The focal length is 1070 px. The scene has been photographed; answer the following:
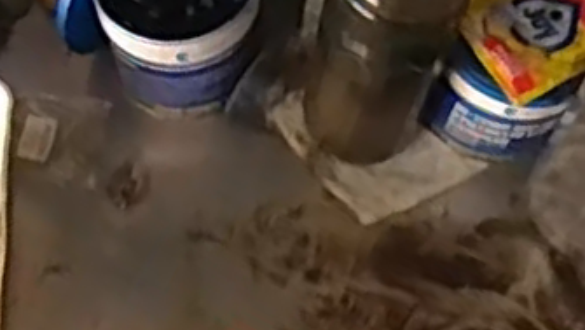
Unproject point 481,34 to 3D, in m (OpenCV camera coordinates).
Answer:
(0.109, -0.076, 0.622)

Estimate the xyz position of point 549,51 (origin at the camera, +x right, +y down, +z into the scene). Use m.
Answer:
(0.150, -0.066, 0.629)

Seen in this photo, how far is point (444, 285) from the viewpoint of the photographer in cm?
66.4

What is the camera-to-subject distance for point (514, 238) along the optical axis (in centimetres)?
68.0

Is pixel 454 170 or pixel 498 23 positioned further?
pixel 454 170

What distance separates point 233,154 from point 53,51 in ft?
0.503

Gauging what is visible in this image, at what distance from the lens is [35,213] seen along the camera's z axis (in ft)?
2.196

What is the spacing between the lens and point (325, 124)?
2.192 ft

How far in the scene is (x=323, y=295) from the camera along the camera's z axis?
2.160 feet

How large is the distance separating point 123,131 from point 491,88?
242 mm

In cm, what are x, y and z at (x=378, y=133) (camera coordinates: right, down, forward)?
(5.3, -1.9, 66.2)

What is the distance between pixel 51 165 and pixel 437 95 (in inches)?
9.92

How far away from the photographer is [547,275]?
670 mm

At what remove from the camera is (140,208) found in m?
0.679

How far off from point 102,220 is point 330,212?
145 millimetres

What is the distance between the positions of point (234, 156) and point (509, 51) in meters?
0.191

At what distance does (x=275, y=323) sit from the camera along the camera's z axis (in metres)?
0.648

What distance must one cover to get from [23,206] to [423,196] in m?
0.253

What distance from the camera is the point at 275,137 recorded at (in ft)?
2.320
